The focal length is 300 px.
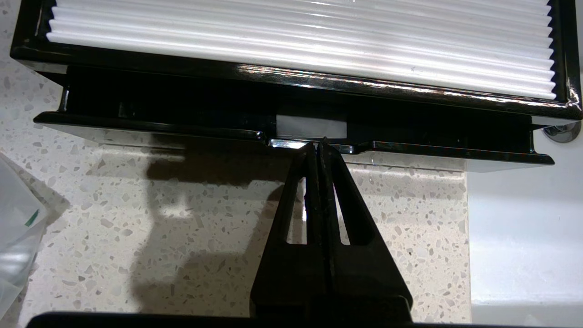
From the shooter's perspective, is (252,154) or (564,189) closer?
(252,154)

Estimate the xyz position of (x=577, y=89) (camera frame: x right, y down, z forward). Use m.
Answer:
(0.119, -0.032, 0.122)

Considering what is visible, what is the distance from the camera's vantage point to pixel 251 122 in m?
0.16

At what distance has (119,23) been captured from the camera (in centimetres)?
10.5

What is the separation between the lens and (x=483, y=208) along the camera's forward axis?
0.33 m

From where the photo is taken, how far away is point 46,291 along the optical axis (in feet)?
0.49

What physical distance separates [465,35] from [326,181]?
0.08 metres

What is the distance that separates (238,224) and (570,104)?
16.1cm

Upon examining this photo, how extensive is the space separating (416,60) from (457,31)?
0.02m

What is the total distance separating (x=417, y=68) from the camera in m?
0.12

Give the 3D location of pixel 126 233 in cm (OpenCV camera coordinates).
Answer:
(-8.7, 3.6, 15.8)

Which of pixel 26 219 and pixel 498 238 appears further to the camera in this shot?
pixel 498 238

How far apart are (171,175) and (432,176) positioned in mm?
154

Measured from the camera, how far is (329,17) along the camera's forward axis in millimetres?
113

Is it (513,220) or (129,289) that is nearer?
(129,289)

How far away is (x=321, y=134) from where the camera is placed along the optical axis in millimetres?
157

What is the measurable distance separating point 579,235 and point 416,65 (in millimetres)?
380

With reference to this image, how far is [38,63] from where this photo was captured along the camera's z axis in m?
0.10

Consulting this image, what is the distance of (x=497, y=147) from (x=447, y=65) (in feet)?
0.17

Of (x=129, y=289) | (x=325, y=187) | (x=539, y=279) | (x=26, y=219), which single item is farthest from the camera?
(x=539, y=279)

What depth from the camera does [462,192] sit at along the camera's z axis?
182mm

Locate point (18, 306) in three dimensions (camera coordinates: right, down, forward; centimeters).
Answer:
(-13.5, 7.0, 14.8)

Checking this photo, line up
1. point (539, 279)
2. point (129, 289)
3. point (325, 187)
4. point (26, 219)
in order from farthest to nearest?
point (539, 279)
point (129, 289)
point (26, 219)
point (325, 187)
